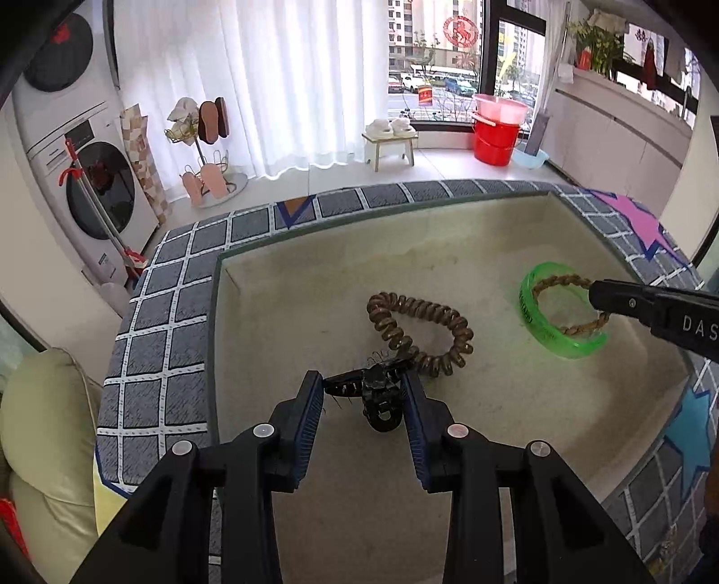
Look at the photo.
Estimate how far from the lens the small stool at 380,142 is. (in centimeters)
129.3 cm

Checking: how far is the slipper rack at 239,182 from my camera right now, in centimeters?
144.6 cm

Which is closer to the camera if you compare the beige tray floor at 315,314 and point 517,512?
point 517,512

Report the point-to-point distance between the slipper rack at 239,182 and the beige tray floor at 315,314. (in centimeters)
165.7 cm

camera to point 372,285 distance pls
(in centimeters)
17.8 cm

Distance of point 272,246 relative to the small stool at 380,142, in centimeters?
141.4 cm

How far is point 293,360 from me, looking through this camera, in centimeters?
14.8 cm

